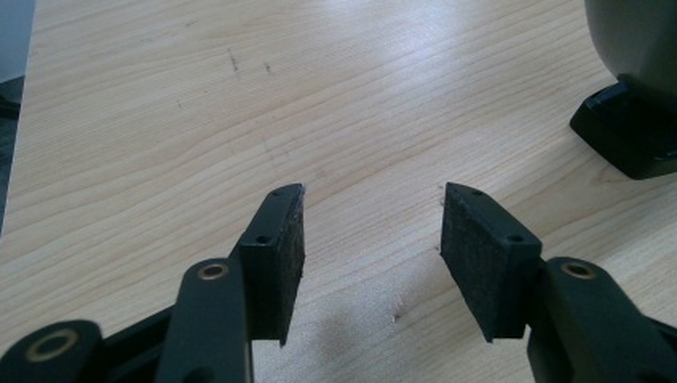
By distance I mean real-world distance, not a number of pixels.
> The spot at pixel (18, 268) to the spot at pixel (93, 286), how far? Roughly is fine.
Roughly 4 centimeters
> How far is the spot at pixel (473, 340) from where the picture was taken? Roughly is fine.
Roughly 13 centimeters
> How far does the spot at pixel (550, 248) lie from the point of view of this shot? Roughly is fine.
Roughly 15 centimeters
> Estimate depth: the spot at pixel (647, 259). Roughly is fine.
Roughly 14 centimeters
> So how far away from us is the spot at pixel (384, 163) in this picture? Roughly is fine.
Roughly 18 centimeters
